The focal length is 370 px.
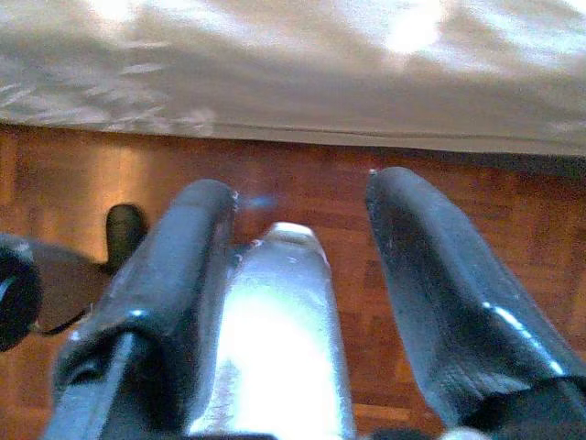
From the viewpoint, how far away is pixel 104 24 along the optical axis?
0.266 m

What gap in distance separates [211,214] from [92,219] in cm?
69.4

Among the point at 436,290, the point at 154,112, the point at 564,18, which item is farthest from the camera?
the point at 154,112

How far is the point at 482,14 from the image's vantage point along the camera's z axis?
262 mm

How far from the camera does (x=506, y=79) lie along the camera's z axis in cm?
28.9

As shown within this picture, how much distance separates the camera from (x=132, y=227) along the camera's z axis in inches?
26.75

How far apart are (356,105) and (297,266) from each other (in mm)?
193

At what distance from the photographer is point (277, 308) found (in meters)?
0.158

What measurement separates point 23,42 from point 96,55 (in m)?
0.051

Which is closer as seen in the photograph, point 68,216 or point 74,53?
point 74,53

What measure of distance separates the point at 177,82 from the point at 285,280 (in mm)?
222

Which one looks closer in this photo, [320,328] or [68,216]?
[320,328]

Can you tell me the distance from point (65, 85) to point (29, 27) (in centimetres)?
7.7

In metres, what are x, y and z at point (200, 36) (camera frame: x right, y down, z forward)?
(-0.066, -0.131, 0.269)

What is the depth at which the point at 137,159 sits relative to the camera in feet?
2.185

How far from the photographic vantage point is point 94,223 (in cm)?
67.8

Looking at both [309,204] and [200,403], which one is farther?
[309,204]

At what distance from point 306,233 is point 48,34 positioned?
252 mm

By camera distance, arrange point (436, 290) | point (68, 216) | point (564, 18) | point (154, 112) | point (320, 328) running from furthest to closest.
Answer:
point (68, 216) > point (154, 112) > point (564, 18) > point (320, 328) > point (436, 290)

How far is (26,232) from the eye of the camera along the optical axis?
0.677 m

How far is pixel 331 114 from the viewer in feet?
1.202

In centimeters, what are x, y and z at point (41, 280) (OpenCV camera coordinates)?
(-23.0, 6.0, 34.2)

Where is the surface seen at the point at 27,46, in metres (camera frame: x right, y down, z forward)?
(-0.198, -0.128, 0.280)
